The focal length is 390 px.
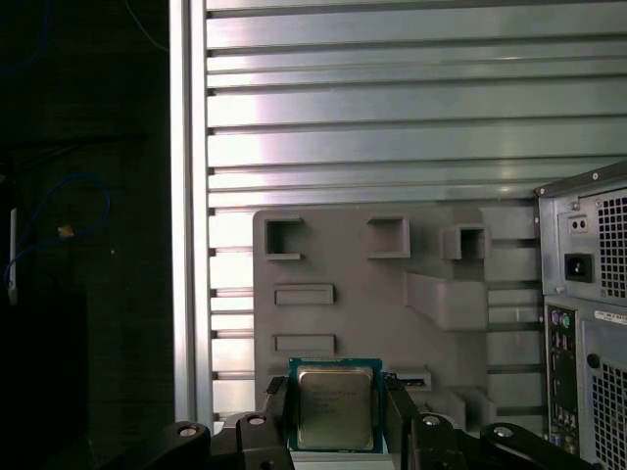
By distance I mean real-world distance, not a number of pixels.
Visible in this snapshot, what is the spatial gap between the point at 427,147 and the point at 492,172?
0.067 meters

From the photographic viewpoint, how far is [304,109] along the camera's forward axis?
381mm

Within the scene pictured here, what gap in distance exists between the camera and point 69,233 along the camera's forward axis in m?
1.250

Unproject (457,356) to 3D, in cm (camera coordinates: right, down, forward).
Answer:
(13.4, 11.0, 36.1)

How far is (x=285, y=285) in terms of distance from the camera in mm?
361

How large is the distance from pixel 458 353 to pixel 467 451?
0.280m

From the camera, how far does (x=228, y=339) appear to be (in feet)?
1.231

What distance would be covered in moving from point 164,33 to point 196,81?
1.083m

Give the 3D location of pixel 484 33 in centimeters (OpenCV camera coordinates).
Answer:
(16.8, -20.3, 37.8)

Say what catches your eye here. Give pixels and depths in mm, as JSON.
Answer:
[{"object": "computer case", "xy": [588, 313], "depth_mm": 295}, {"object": "grey fixture tray", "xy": [392, 284], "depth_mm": 365}]

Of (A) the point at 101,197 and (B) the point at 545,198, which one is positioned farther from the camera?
(A) the point at 101,197

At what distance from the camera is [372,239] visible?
36.7cm

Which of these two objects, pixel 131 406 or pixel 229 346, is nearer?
pixel 229 346

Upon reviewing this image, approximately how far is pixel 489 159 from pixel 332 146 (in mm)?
153

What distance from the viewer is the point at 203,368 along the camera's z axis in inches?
14.74

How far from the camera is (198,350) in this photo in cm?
37.5

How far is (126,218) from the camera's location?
124.8cm

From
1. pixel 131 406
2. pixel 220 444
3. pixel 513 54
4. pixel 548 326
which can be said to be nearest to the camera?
pixel 220 444
